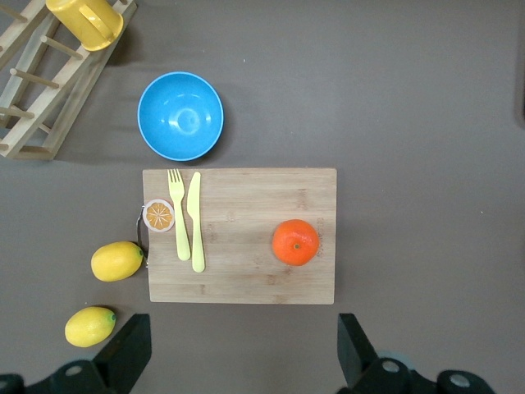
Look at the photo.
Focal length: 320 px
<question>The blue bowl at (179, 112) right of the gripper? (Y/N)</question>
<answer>N.</answer>
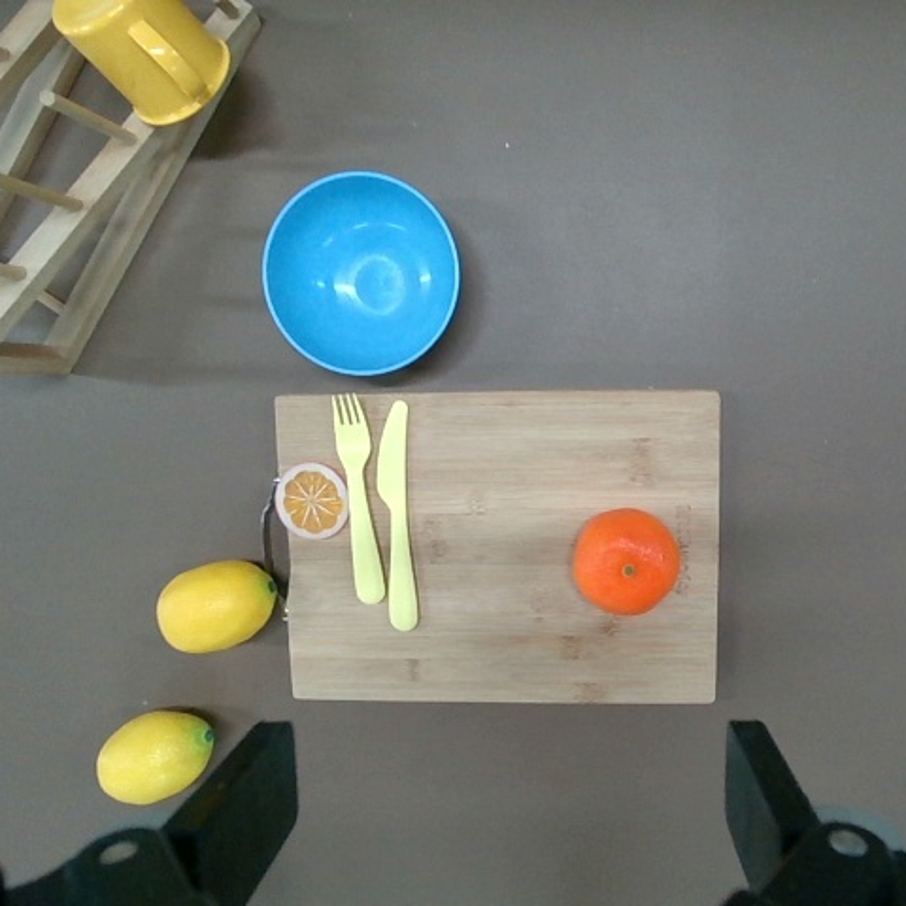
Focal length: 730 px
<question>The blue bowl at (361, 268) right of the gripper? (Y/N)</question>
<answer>N.</answer>
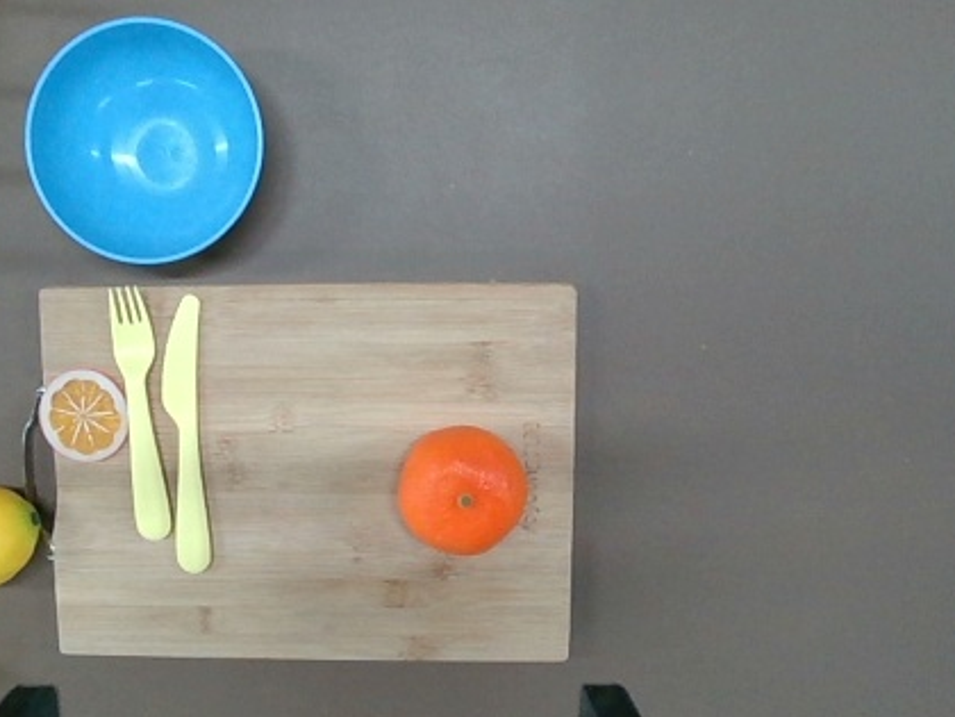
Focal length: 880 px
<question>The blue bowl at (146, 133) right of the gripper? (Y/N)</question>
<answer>N.</answer>
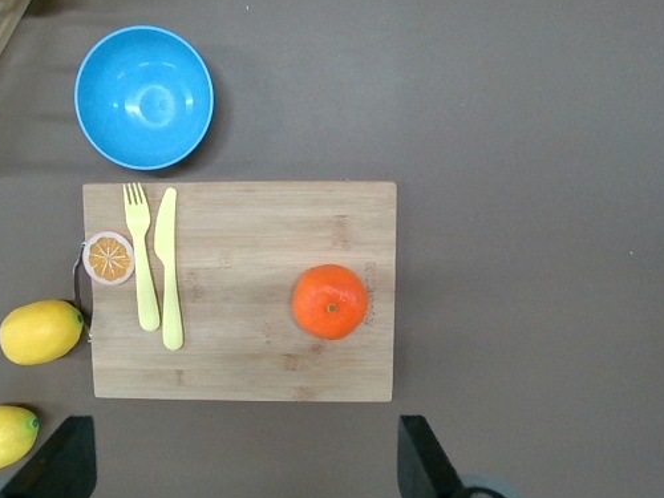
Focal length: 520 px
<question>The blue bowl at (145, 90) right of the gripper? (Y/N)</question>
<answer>N.</answer>
